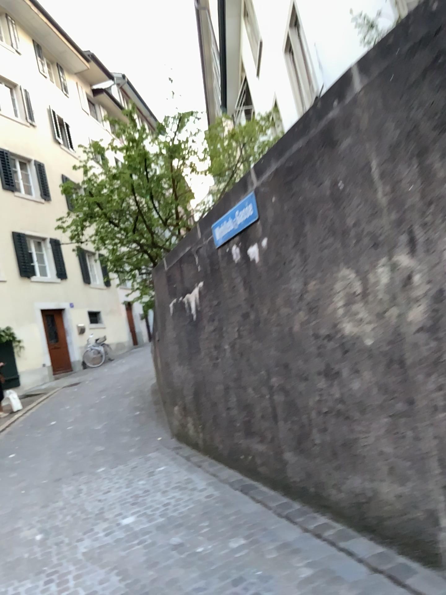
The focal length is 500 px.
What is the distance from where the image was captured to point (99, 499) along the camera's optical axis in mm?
4434

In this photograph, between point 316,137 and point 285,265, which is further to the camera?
point 285,265

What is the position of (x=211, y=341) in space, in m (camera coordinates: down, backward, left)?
(0.47, -4.62, 0.10)

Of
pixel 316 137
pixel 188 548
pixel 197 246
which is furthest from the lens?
pixel 197 246

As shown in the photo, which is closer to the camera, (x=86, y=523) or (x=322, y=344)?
(x=322, y=344)

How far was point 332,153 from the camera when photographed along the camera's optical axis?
274cm

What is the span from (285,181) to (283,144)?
0.24 meters

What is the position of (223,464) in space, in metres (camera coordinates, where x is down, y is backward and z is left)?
(1.59, -4.56, -0.01)

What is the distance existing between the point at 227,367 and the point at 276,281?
118cm

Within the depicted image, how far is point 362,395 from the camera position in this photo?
8.70 ft

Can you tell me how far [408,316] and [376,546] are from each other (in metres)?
1.23

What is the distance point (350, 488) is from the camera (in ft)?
9.20

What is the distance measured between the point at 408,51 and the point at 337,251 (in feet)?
3.40

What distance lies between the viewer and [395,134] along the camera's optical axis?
90.2 inches

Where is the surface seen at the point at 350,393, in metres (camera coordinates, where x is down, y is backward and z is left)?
(0.56, -2.75, -0.71)

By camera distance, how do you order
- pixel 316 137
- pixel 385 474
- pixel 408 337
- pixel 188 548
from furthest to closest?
pixel 188 548, pixel 316 137, pixel 385 474, pixel 408 337

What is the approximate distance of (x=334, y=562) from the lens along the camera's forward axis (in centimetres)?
256

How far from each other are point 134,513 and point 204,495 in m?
0.57

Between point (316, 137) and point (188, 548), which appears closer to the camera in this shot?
point (316, 137)

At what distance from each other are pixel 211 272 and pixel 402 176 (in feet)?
8.18

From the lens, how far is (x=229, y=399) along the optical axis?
14.1 feet

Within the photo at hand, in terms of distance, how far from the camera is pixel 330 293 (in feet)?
9.42

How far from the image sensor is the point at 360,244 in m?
2.59
